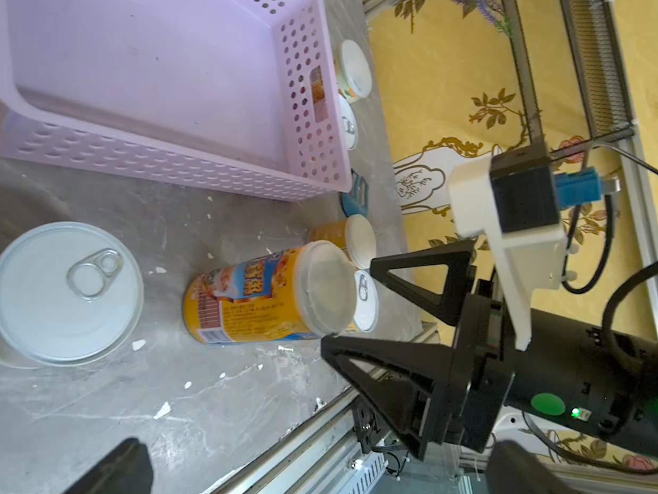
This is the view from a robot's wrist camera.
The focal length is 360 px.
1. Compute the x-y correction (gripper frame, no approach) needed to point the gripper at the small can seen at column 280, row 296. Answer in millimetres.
Left by 22 millimeters, down by 49 millimeters
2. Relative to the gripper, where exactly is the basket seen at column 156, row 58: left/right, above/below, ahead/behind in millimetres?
Left by 148 millimeters, up by 93 millimeters, forward by 319 millimeters
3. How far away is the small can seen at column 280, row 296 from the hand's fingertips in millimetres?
Approx. 160 millimeters
